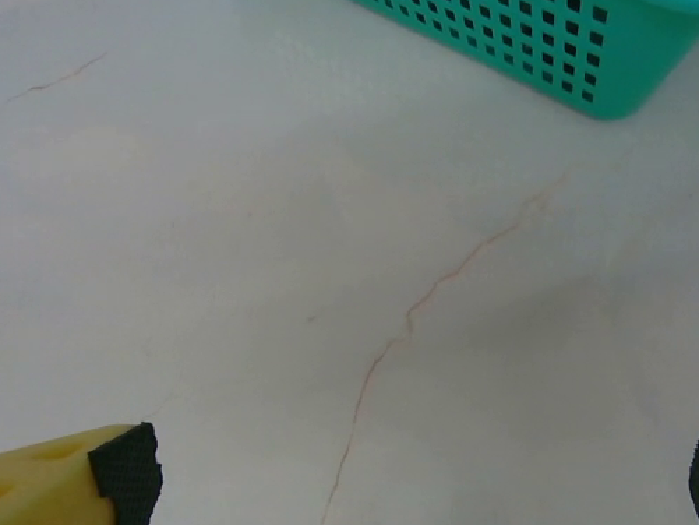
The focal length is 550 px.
<question>Distance between end-effector fingertips and the teal basket located at <589, 20>? Reply in plain English.</question>
<answer>Distance is 17.3 cm.</answer>
